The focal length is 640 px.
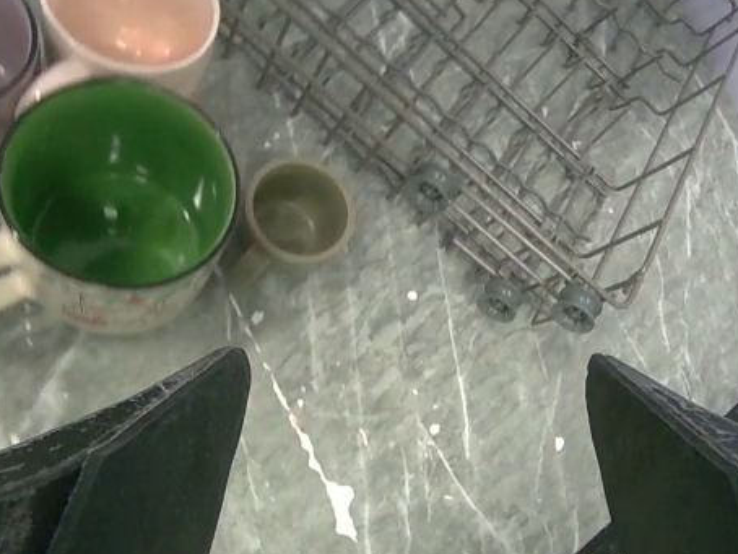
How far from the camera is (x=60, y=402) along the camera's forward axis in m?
0.358

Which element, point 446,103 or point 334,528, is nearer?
point 334,528

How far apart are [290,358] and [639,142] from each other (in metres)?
0.403

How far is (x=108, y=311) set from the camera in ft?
1.026

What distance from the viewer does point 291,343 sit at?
0.415 m

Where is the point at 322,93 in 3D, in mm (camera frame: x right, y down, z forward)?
(-32, -129, 454)

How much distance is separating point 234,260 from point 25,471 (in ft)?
1.104

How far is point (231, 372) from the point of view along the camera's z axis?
143 millimetres

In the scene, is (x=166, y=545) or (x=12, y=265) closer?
(x=166, y=545)

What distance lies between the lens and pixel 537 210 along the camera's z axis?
52.2 cm

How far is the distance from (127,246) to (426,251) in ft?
0.669

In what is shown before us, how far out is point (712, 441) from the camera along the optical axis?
0.092 metres

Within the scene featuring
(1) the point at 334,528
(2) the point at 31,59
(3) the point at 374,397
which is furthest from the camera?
(3) the point at 374,397

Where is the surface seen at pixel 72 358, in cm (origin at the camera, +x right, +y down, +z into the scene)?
(-16.4, 4.5, 36.6)

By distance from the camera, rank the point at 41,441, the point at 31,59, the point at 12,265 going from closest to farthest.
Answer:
the point at 41,441 < the point at 12,265 < the point at 31,59

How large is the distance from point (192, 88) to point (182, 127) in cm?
6.7

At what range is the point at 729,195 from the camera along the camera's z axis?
63.1 cm

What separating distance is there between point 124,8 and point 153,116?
0.323 ft

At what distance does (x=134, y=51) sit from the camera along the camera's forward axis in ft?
1.284

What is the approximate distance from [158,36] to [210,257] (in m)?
0.169

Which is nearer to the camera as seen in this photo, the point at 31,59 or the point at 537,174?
the point at 31,59

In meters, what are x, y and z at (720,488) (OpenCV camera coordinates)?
(0.049, 0.029, 0.084)

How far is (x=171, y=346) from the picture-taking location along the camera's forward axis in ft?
1.270
